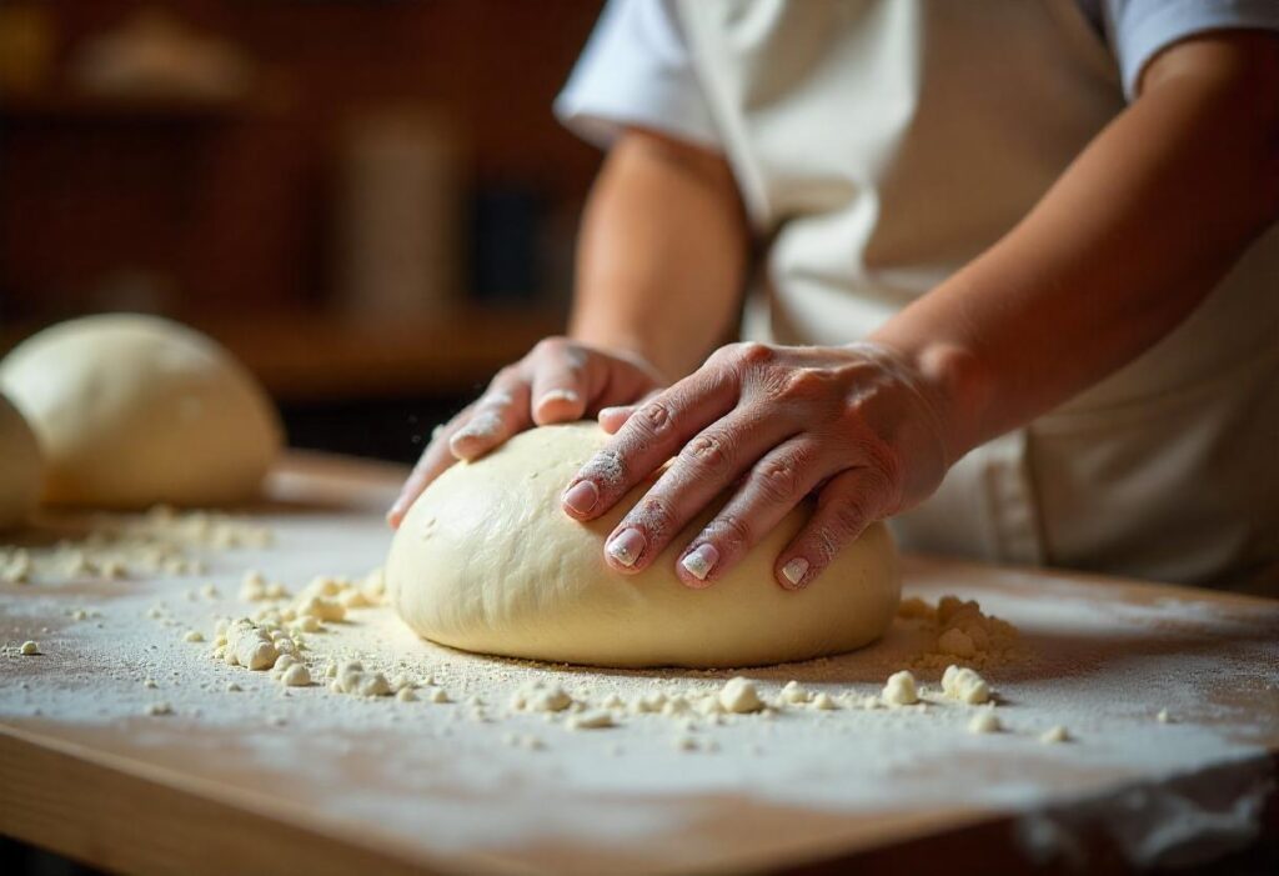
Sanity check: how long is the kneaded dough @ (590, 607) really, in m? 0.240 m.
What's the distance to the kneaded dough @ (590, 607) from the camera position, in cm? 105.0 cm.
